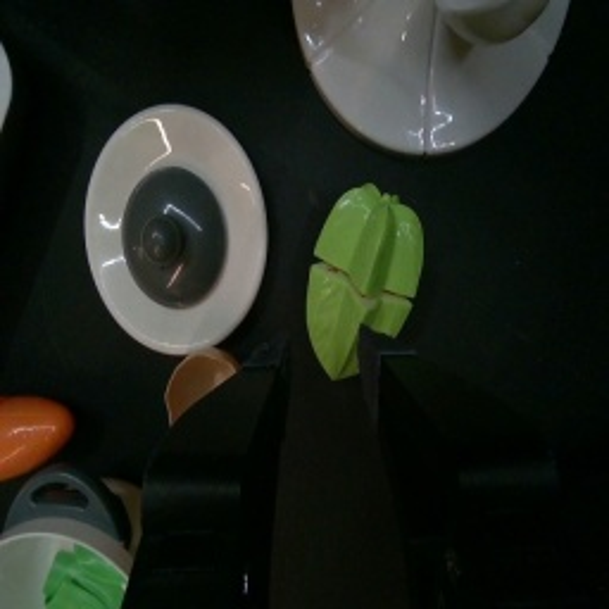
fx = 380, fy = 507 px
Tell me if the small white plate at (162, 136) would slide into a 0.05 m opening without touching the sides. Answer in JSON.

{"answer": false}

